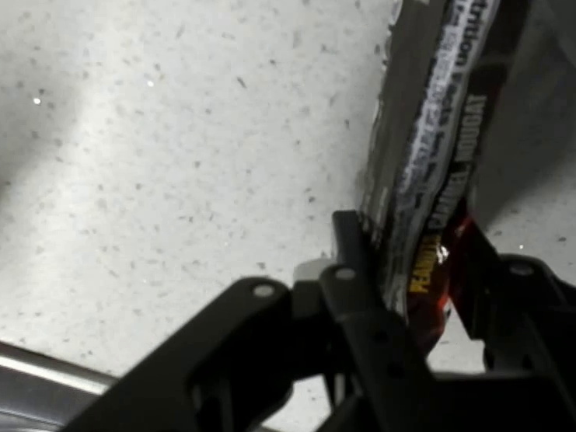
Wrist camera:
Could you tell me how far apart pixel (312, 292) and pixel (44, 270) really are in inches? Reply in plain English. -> About 4.5 inches apart.
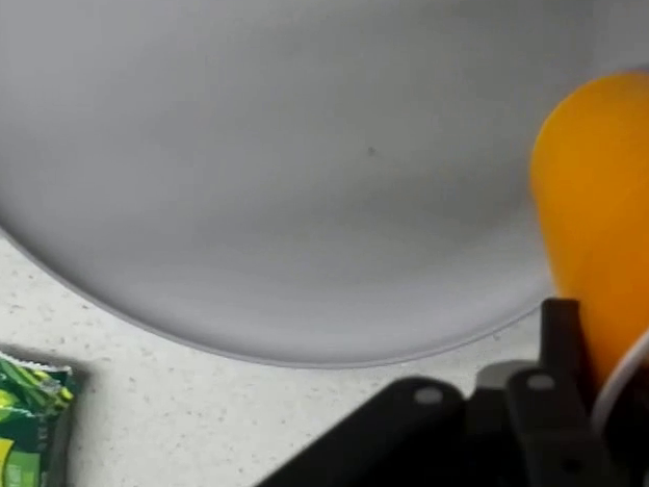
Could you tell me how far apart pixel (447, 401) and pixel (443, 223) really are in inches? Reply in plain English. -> About 7.0 inches apart.
